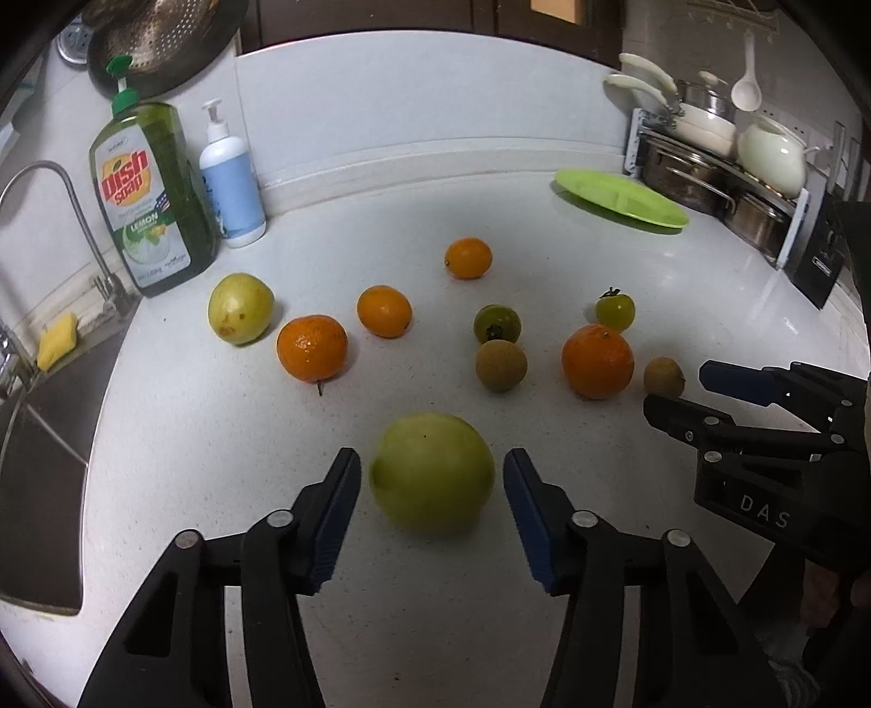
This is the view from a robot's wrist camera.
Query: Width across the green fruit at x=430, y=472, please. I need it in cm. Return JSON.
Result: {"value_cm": 4.3}
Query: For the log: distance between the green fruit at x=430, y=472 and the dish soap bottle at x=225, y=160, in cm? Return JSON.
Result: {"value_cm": 36.8}
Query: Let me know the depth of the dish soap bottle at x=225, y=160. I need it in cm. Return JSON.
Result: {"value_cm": 25.4}
